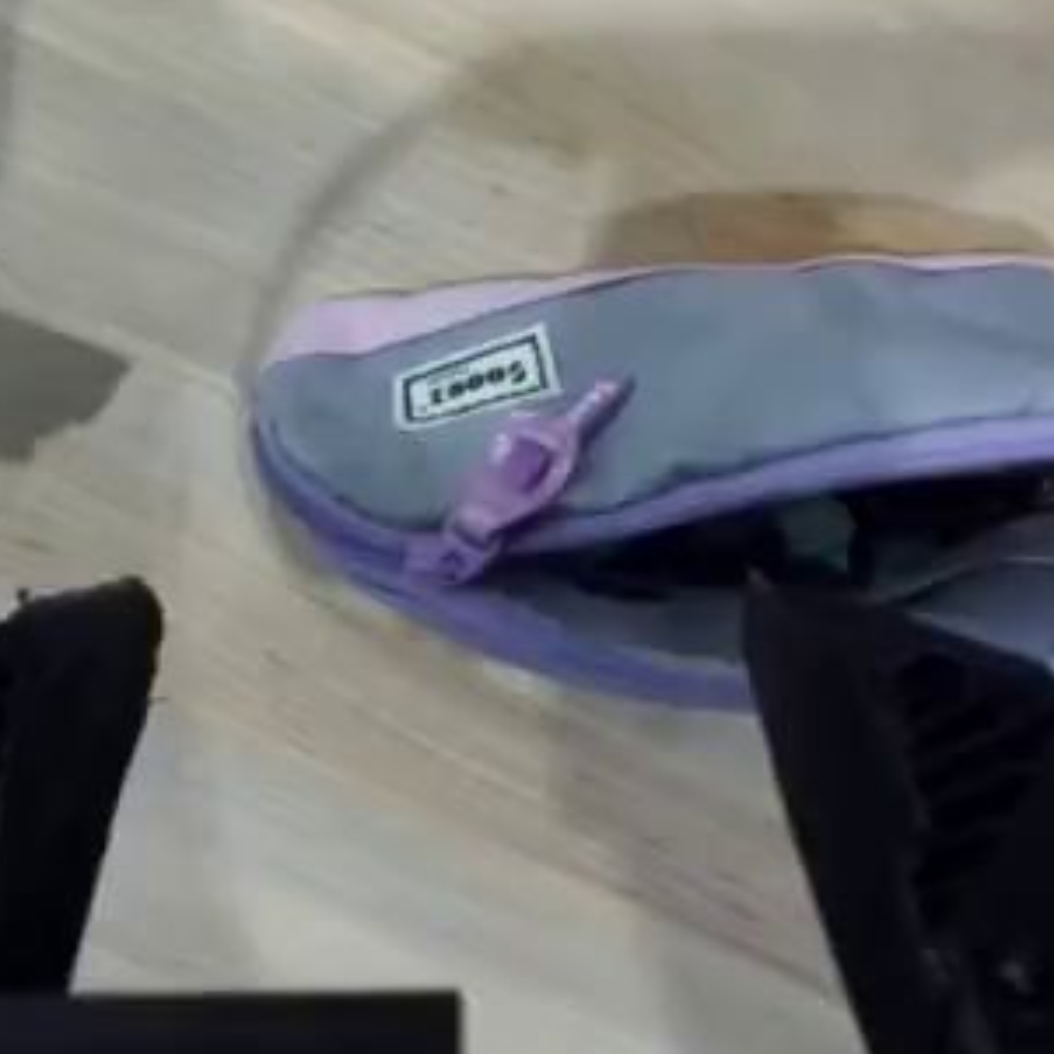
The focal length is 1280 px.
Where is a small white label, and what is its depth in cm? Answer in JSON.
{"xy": [502, 372], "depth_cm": 29.8}
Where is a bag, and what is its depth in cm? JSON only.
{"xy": [579, 449], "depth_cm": 27.0}
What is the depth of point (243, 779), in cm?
38.5
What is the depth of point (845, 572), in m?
0.323
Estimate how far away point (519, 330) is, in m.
0.305
